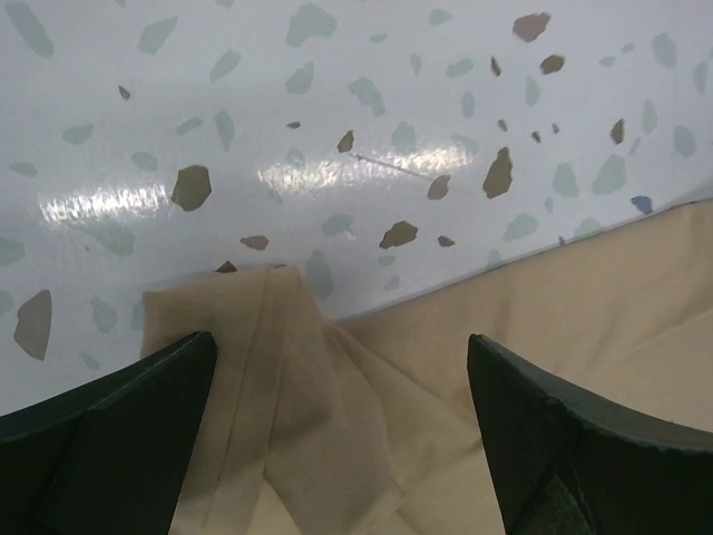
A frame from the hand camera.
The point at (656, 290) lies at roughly 24.6 centimetres from the camera.
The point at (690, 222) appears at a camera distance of 24.6 centimetres.
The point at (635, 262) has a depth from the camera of 23.9 centimetres.
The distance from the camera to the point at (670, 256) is 24.5 centimetres.
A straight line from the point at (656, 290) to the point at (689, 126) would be 9.2 centimetres long.
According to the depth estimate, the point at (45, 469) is 6.8 centimetres from the camera.
